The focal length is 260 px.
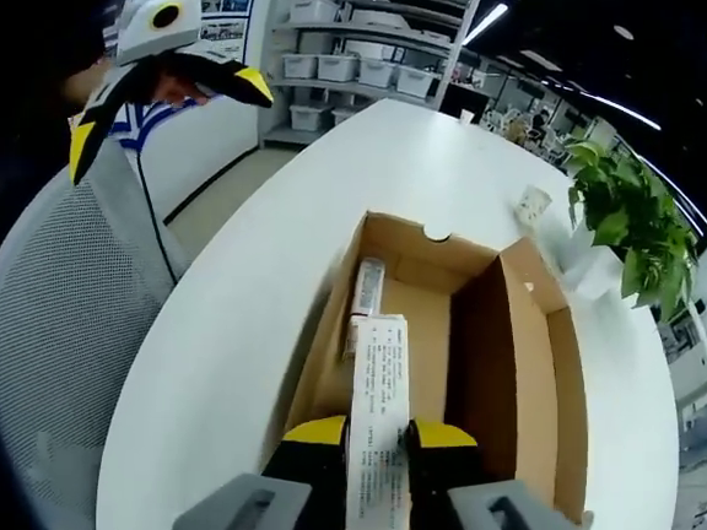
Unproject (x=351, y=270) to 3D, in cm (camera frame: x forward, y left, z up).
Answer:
(27.0, 0.2, -0.6)

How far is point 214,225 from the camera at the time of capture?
4.770 ft

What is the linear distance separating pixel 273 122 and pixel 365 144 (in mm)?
2059

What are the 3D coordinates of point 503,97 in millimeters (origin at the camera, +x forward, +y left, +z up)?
(4153, -3137, 3902)

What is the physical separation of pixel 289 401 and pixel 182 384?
11.4cm

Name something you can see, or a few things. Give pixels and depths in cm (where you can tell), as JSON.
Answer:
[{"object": "box", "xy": [562, 385], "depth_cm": 21.4}, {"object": "white packet", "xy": [378, 398], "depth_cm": 10.6}, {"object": "grey mesh chair", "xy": [61, 349]}, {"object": "small white cup", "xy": [535, 204], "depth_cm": 46.9}]

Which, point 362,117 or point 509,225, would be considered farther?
point 362,117

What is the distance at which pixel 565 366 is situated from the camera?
22.7cm

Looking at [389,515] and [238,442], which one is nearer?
[389,515]

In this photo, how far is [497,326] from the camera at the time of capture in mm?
208

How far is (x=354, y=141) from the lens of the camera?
62.9cm

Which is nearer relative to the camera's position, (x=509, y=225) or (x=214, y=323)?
(x=214, y=323)

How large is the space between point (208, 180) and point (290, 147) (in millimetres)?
891

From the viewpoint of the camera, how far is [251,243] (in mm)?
333

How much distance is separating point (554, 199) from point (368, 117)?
0.74 metres

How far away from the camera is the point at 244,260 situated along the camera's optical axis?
1.020 feet

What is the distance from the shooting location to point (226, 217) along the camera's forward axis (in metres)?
1.51

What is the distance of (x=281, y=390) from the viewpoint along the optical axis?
8.39 inches
